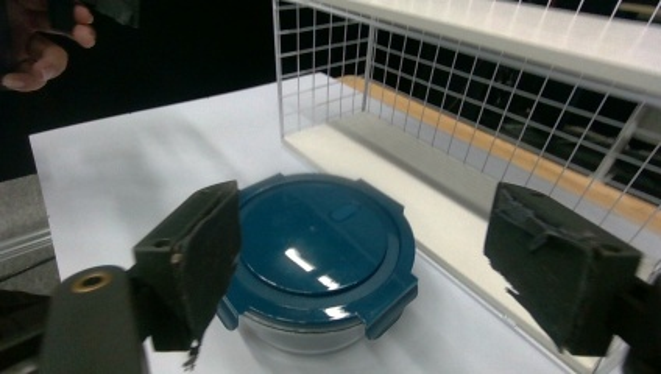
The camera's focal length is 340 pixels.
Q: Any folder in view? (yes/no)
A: No.
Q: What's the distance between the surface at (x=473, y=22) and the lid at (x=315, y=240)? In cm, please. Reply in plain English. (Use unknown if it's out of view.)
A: Around 19.2 centimetres.
